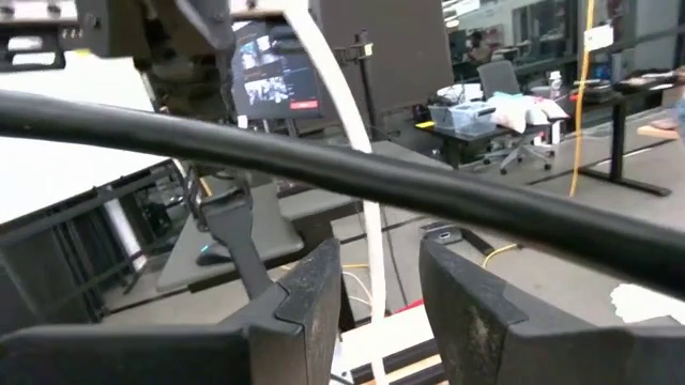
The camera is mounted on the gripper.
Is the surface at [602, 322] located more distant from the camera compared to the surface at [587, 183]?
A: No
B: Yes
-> A
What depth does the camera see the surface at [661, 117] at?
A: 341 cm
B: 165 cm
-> A
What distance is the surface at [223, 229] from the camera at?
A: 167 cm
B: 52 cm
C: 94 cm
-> B
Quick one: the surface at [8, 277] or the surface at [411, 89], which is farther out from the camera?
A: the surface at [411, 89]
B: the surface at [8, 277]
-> A
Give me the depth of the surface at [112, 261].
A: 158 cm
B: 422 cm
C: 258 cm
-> C
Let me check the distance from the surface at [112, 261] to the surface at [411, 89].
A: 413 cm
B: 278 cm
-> B
